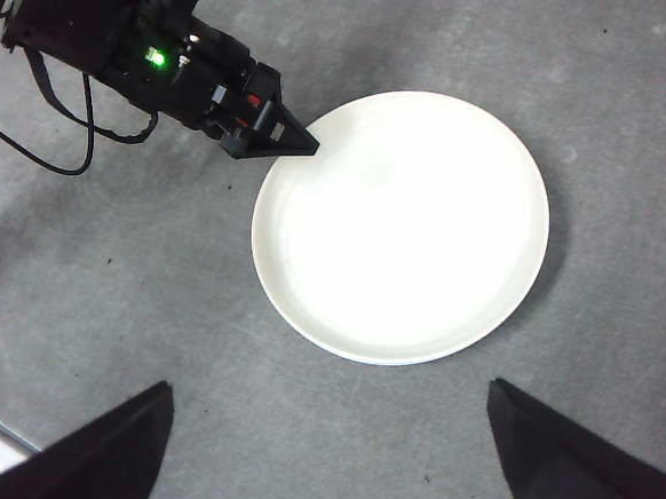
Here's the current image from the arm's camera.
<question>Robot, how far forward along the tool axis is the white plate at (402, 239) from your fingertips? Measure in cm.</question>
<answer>~26.8 centimetres</answer>
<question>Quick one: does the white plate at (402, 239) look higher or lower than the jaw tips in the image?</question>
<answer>Higher</answer>
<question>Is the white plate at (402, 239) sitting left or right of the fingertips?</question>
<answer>Right</answer>
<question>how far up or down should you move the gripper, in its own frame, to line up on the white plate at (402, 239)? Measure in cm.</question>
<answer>Down by 4.5 centimetres</answer>
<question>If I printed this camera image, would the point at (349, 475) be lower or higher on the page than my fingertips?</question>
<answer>Lower</answer>
